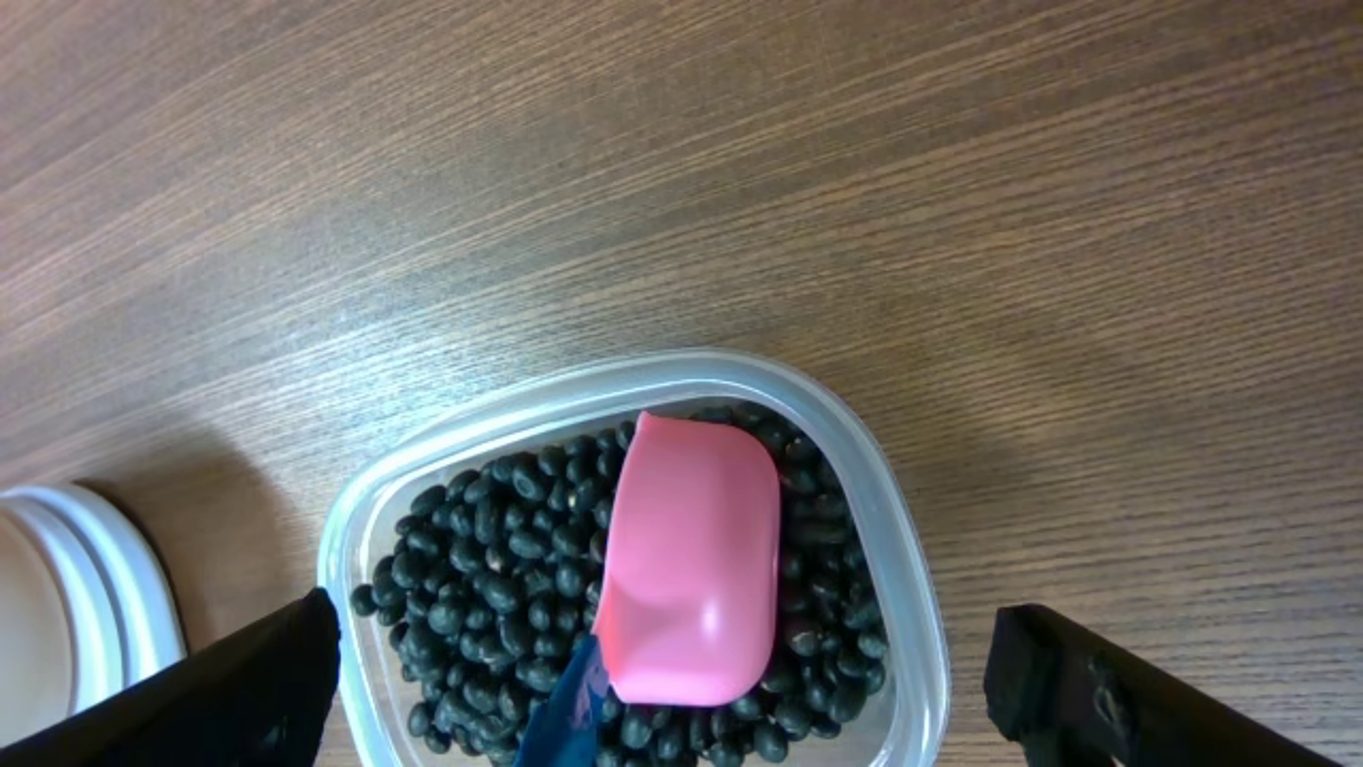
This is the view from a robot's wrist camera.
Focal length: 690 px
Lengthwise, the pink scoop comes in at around 7 centimeters.
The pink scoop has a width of 4 centimeters.
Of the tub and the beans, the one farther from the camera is the beans.
